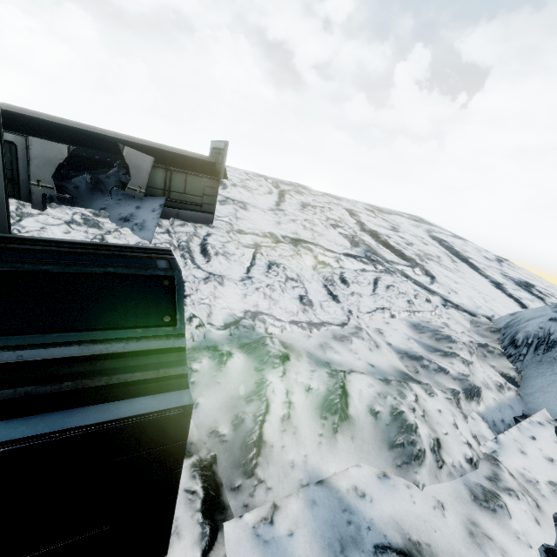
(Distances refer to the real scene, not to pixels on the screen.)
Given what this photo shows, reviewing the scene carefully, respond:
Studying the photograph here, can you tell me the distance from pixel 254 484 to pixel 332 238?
659 inches

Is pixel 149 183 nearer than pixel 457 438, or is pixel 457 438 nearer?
pixel 457 438

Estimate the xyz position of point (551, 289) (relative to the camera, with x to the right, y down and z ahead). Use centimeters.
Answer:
(2846, 113, 2905)

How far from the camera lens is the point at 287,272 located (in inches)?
496

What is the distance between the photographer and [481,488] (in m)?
6.06

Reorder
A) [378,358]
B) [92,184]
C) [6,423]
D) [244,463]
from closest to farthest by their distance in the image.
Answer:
[6,423] → [244,463] → [378,358] → [92,184]

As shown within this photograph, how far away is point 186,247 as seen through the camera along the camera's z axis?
1174cm

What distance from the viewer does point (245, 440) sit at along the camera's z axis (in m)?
5.36

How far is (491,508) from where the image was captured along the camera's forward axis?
18.5 ft

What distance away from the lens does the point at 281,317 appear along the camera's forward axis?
9930 mm

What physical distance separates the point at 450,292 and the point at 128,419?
19949 mm

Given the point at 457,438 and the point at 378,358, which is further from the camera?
the point at 378,358

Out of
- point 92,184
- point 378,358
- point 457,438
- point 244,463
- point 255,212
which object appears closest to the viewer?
point 244,463

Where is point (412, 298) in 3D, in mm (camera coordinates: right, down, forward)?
(7367, 1120, 15258)

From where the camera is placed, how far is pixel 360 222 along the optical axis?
27344 millimetres

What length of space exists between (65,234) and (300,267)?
949 centimetres

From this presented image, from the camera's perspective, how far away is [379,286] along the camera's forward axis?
14.9 metres

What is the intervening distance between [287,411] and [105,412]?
4.42 meters

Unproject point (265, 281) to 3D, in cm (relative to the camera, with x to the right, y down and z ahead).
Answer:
(-52, 13, 1151)

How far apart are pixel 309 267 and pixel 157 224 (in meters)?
7.41

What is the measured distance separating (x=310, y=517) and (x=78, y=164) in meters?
17.9

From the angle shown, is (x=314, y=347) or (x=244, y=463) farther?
(x=314, y=347)

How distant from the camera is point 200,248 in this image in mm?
12352
